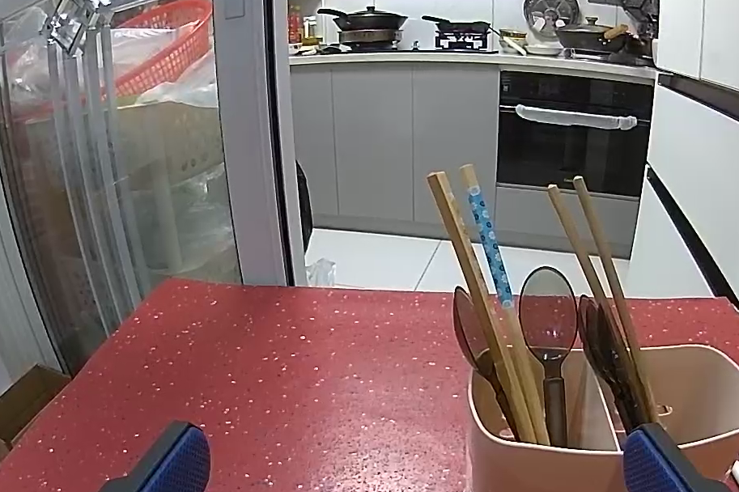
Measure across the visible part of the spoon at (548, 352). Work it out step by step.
Real size ≈ 9.2 cm
Edge pixels: (548, 267), (548, 430)
Size in the image = 430 − 267 = 163 px
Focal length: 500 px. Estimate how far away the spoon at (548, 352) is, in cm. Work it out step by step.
Depth = focal length × real size / size in the image = 500 × 9.2 / 163 = 28.2 cm
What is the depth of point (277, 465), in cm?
35.9
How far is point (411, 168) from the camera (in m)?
2.048
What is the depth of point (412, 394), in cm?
44.0
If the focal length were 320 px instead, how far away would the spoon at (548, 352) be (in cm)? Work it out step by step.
Depth = focal length × real size / size in the image = 320 × 9.2 / 163 = 18.1 cm
